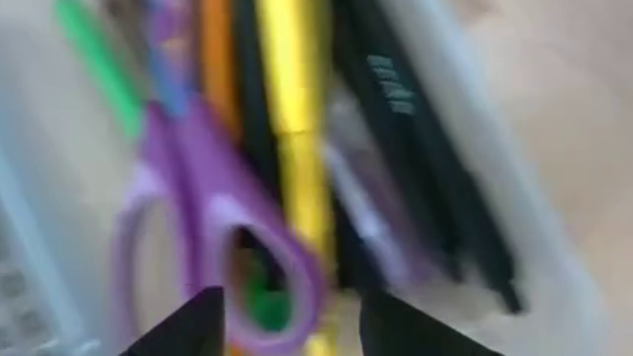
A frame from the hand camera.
Input: If every pixel's x is replaced by image width minus x, does the small purple-handled scissors at (193, 176) then sit to the right or left of the yellow pen at (302, 42)?
[a] right
[b] left
Output: a
Input: Suppose an object were set at the exact midpoint of the small purple-handled scissors at (193, 176) and the yellow pen at (302, 42). Would it show up right of the small purple-handled scissors at (193, 176) in the image?
[a] yes
[b] no
Output: a
